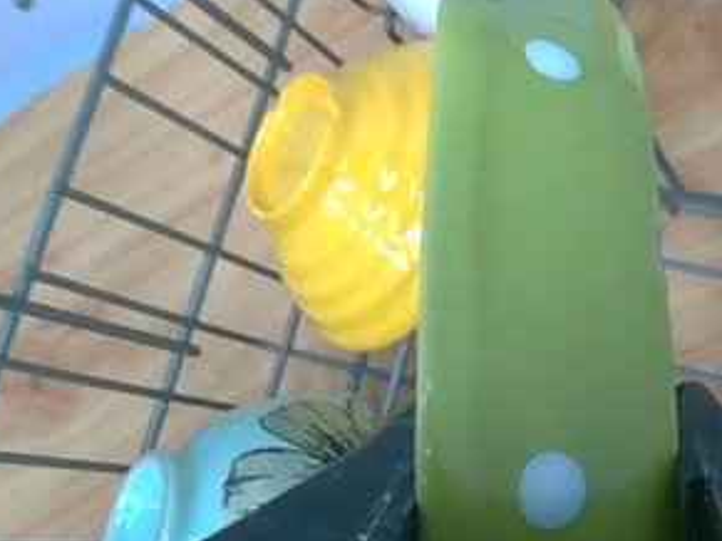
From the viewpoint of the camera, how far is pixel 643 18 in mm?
463

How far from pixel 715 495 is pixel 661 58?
15.48 inches

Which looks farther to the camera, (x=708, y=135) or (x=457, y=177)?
(x=708, y=135)

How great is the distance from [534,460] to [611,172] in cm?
3.4

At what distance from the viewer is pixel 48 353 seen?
1.897 ft

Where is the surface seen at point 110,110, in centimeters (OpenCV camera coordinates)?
(-12.6, -8.4, 60.4)

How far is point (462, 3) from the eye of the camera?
12.9 centimetres

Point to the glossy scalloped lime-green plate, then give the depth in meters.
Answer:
[549,246], 0.108 meters

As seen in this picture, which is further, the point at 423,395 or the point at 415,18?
the point at 415,18

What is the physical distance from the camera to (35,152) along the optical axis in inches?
24.45

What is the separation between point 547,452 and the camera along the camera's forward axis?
10.0 centimetres

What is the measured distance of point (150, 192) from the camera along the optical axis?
1.887ft

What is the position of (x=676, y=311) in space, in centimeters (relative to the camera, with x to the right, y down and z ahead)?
(12.9, 1.7, 42.2)

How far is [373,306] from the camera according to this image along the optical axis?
0.39 m

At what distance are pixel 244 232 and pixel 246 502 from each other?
208 mm

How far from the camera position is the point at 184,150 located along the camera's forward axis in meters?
0.57

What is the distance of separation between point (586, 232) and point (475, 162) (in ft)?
0.04

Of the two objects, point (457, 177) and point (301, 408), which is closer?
point (457, 177)
